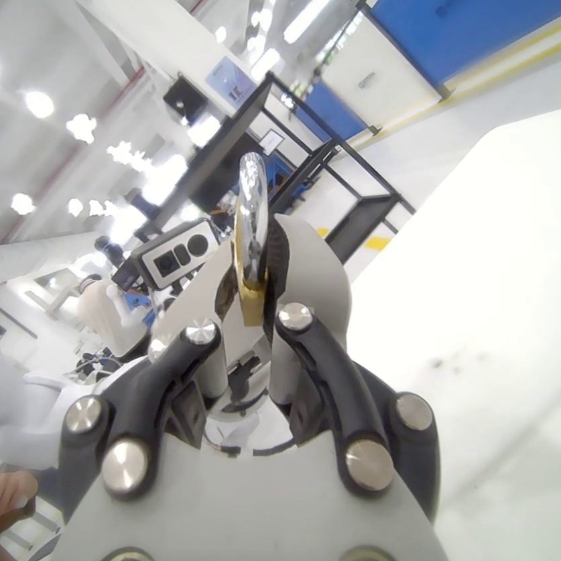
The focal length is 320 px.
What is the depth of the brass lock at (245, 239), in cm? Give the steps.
Physical span ≈ 1.2 cm
Endpoints: (231, 239), (266, 239)
Span in the image = 266 - 231 = 35 px
Depth = focal length × physical span / span in the image = 320 × 1.2 / 35 = 11.0 cm
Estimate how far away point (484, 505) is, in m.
0.22
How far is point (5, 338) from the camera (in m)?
4.62
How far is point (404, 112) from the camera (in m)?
3.42
